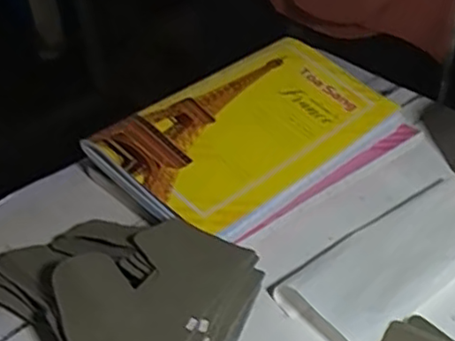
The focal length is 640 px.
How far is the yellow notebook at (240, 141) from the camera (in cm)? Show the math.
Edge pixels: (82, 147), (399, 107)
Physical size ≈ 28.9 cm
Apparent size = √((399 − 82)² + (147 − 107)²) = 320 px
Depth = focal length × physical size ÷ apparent size = 640 × 28.9 ÷ 320 = 57.8 cm
